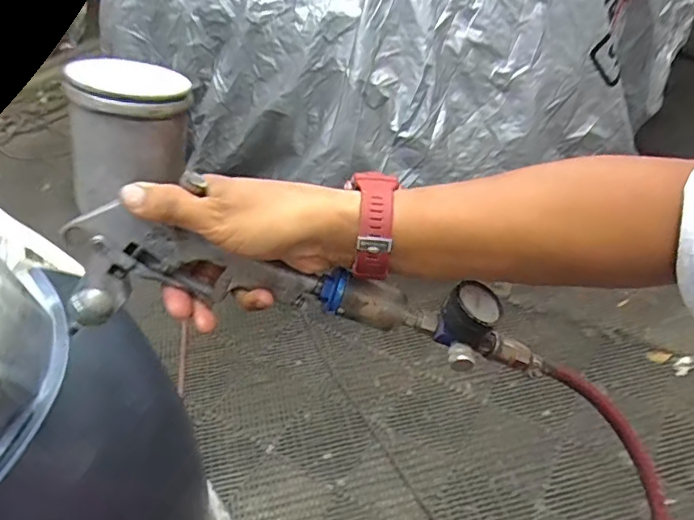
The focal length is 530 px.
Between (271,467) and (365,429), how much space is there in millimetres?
246

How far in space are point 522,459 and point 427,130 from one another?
846 mm

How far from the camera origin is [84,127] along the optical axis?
347 mm

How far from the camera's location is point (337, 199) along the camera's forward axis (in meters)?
0.352

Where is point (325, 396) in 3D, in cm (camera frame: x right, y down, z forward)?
(-5.8, 36.4, 141.4)

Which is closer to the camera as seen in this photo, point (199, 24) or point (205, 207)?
point (205, 207)

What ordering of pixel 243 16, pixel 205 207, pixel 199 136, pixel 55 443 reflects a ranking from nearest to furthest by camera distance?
pixel 205 207 < pixel 55 443 < pixel 243 16 < pixel 199 136

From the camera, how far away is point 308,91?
1.426 m

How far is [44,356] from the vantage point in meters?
0.451

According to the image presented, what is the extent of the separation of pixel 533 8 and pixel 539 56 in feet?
0.364

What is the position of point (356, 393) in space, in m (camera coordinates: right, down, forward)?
(0.026, 0.356, 1.417)

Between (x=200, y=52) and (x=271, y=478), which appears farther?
(x=200, y=52)

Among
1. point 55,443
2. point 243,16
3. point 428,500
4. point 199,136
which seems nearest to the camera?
point 55,443

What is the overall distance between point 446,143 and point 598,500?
92.2cm

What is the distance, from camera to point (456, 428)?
1.336 meters

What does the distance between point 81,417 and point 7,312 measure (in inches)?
6.79

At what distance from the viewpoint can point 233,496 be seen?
1210mm

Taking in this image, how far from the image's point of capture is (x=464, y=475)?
125.7cm

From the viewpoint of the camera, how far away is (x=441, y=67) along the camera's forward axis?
1.289 meters

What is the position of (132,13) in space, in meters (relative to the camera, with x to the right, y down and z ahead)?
(-0.606, -0.699, 1.506)

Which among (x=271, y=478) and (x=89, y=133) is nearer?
(x=89, y=133)

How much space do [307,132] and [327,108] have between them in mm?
112

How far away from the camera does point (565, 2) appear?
4.263ft
